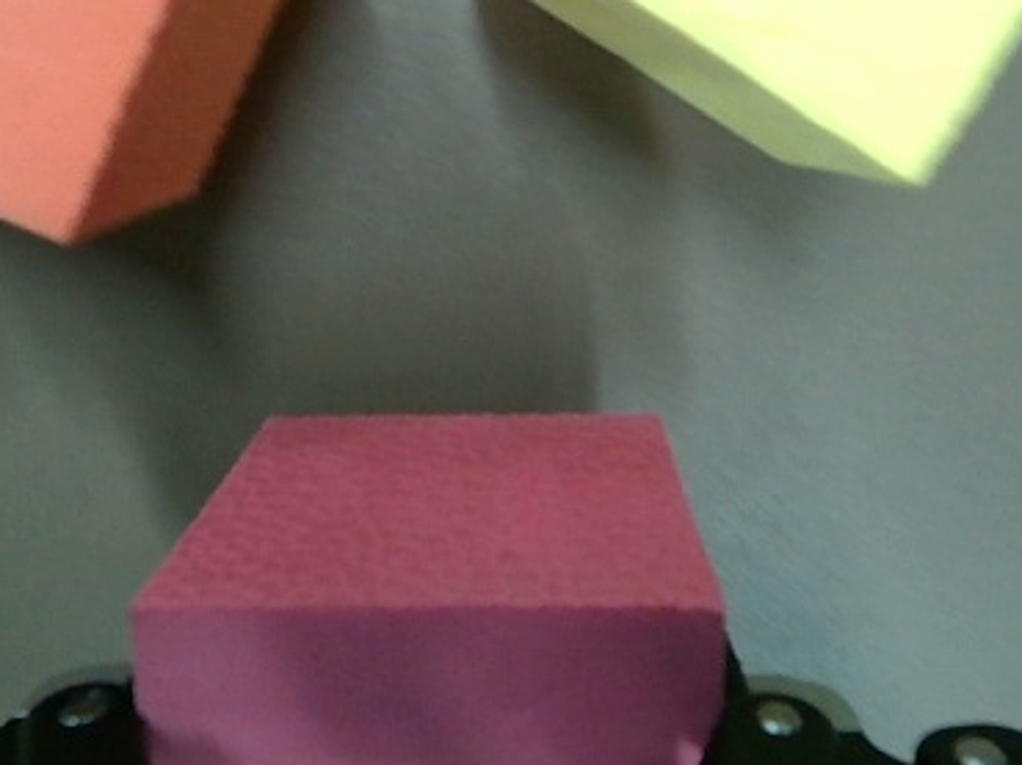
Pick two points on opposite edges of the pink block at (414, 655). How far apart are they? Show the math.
Actual span ≈ 6.1 cm
Endpoints: (136, 655), (722, 655)
Span in the image = 722 − 136 = 586 px
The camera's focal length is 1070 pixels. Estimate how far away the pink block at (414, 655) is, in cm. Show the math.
Distance = focal length × actual span / span in the image = 1070 × 6.1 / 586 = 11.1 cm
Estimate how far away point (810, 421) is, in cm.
18.9
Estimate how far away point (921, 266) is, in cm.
18.6
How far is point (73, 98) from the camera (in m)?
0.118
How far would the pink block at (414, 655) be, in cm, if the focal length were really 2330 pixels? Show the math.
Distance = focal length × actual span / span in the image = 2330 × 6.1 / 586 = 24.3 cm
